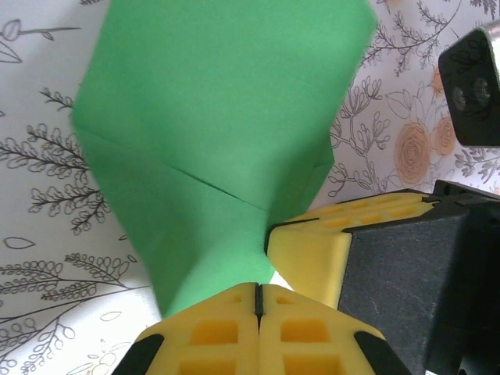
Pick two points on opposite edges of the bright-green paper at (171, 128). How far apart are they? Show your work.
True span ≈ 10.8 cm
Edges: (77, 99), (325, 177)
Apparent span = sqrt((325 - 77)^2 + (177 - 99)^2) = 260 px
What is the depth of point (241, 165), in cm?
12.4
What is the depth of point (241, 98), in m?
0.122
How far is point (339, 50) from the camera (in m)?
0.147
